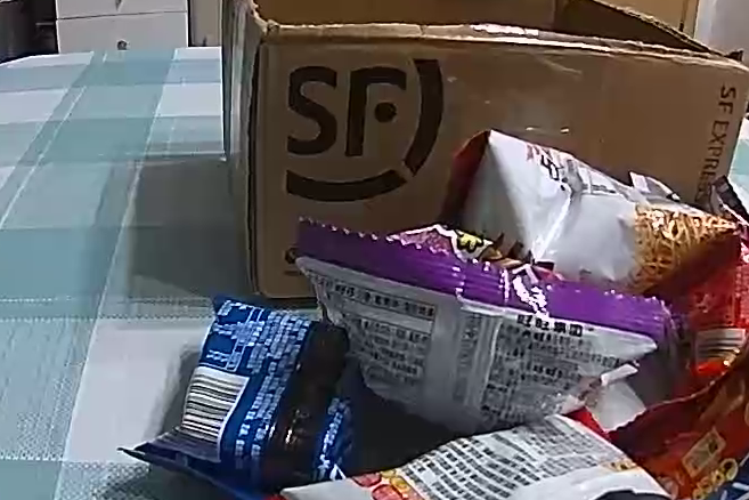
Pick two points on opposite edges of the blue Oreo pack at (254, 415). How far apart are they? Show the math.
Physical span ≈ 7.2 cm
Edge pixels: (223, 488), (300, 311)
Span in the image = sqrt((300 - 223)^2 + (488 - 311)^2) = 193 px
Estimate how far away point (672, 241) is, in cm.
24.4
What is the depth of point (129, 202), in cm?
44.5
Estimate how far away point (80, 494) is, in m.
0.246
